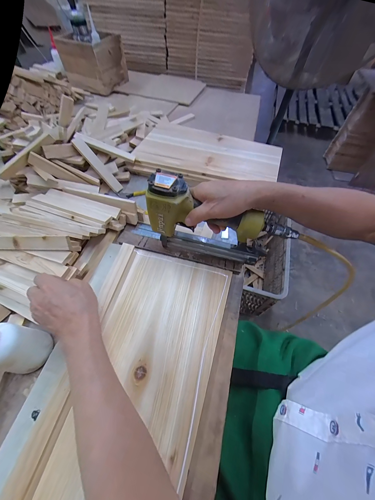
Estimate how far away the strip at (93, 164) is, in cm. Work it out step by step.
Edge pixels: (73, 137), (120, 191)
True span ≈ 19.4 cm
Apparent span = √((120 - 73)² + (191 - 137)²) = 72 px
Focal length ≈ 190 px
Depth = focal length · true span / apparent span = 190 · 19.4 / 72 = 51.2 cm
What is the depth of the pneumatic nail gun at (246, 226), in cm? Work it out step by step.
Edge pixels: (150, 176), (298, 239)
True span ≈ 29.0 cm
Apparent span = √((298 - 150)² + (239 - 176)²) = 161 px
Depth = focal length · true span / apparent span = 190 · 29.0 / 161 = 34.2 cm
